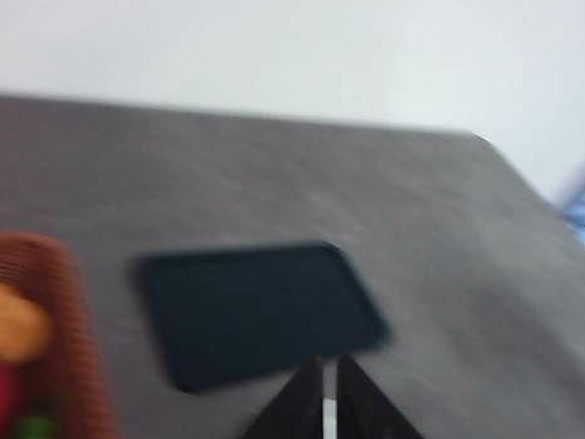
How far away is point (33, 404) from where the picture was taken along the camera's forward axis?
0.437 meters

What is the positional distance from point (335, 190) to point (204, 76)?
24.8 cm

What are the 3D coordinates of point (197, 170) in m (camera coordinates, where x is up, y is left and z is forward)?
(0.064, 0.123, 0.760)

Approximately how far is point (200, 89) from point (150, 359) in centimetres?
43.7

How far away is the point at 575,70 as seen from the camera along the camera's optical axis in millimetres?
1196

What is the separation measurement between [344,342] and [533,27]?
753 mm

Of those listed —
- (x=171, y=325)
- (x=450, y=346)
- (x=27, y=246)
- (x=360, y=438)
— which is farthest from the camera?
(x=450, y=346)

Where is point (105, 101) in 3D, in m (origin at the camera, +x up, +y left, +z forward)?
(0.155, 0.246, 0.783)

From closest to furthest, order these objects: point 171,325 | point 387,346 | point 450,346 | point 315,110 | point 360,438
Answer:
1. point 360,438
2. point 171,325
3. point 387,346
4. point 450,346
5. point 315,110

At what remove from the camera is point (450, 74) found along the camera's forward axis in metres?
1.043

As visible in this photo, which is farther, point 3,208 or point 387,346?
point 387,346

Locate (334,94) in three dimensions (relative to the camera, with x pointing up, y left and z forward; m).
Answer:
(0.208, -0.069, 0.954)

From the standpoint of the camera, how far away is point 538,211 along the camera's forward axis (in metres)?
1.113

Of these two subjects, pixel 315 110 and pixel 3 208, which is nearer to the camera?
pixel 3 208

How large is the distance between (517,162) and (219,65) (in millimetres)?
825

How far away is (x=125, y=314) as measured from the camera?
21.73 inches

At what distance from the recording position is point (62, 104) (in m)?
0.745

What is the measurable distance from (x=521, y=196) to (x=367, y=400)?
44.55 inches

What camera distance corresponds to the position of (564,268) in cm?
98.8

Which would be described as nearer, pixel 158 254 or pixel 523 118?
pixel 158 254

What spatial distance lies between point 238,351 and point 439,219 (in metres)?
0.482

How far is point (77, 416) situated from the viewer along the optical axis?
408 mm

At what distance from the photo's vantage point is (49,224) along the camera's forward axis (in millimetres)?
595
